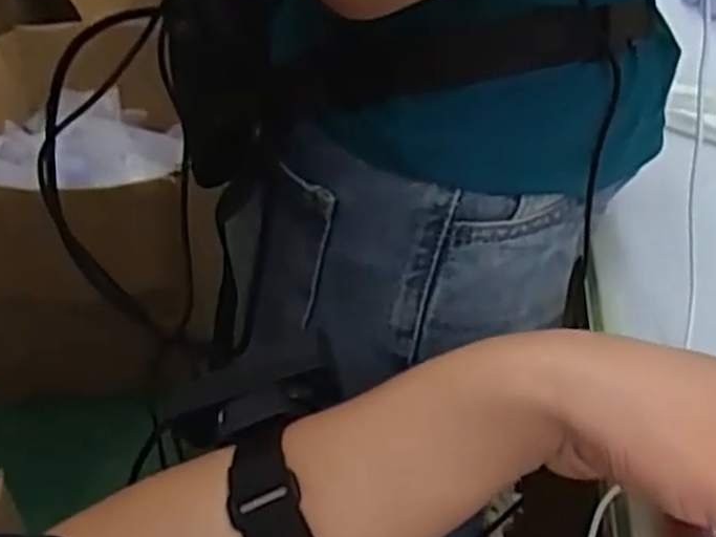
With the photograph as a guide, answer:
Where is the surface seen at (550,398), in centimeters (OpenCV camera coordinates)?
(6.8, 4.5, 28.5)

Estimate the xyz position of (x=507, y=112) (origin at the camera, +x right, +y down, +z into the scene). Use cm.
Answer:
(7.0, -7.2, 38.0)

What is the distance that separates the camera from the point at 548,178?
40.1cm

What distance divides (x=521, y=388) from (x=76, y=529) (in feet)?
0.602

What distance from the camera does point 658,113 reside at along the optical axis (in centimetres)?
46.0

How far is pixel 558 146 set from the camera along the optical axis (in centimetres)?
39.7

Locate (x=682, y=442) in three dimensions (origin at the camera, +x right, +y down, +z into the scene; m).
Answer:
(0.111, 0.059, 0.272)

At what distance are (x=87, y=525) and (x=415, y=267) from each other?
7.04 inches

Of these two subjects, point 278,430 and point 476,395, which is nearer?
point 476,395

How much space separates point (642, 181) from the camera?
579 millimetres

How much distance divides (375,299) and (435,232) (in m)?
0.049

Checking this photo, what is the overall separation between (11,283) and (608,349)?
112.3cm

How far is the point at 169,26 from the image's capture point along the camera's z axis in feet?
1.690

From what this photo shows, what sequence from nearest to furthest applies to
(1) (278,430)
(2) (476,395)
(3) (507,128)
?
(2) (476,395) → (1) (278,430) → (3) (507,128)

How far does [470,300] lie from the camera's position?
0.419m

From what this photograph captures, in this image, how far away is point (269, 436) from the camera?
0.337 metres

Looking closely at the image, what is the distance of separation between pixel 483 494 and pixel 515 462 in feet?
0.059

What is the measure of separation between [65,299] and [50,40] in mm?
560

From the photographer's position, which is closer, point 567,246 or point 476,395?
point 476,395

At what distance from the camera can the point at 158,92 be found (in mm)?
1580

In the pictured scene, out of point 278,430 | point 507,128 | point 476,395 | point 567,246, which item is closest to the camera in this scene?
point 476,395

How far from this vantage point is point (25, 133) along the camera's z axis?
5.154ft
